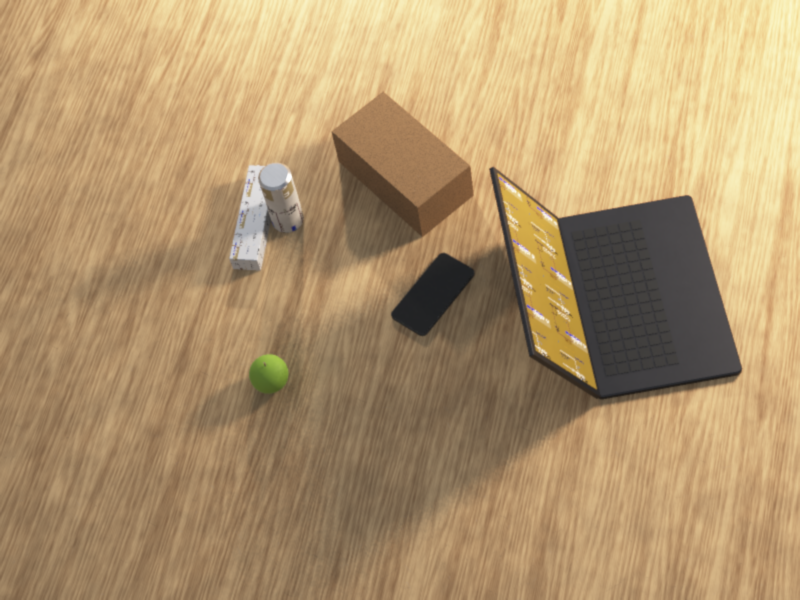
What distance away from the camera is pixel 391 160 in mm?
2443

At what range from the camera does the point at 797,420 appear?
224.2 centimetres

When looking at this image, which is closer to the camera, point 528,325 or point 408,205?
point 528,325

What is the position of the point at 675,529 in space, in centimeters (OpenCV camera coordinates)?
(39.6, 33.0, 217.9)

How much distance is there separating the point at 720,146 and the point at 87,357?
42.76 inches

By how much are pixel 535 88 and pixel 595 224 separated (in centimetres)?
30.1

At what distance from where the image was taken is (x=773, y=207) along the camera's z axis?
7.965 feet

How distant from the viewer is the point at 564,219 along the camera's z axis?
8.016 feet

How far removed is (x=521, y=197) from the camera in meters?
2.342

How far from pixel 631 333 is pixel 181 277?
73.4cm

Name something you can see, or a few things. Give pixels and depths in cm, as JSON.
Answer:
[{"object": "box", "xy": [251, 225], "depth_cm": 247.6}, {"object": "laptop", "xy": [617, 293], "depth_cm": 236.5}]

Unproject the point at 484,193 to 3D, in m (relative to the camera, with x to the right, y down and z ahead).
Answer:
(0.139, -0.176, 2.499)

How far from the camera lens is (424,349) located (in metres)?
2.366

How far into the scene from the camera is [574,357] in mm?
2255

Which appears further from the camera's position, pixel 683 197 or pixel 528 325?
pixel 683 197

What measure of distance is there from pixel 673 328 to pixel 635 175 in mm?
297

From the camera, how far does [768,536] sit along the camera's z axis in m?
2.159

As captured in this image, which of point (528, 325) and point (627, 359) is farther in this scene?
point (627, 359)
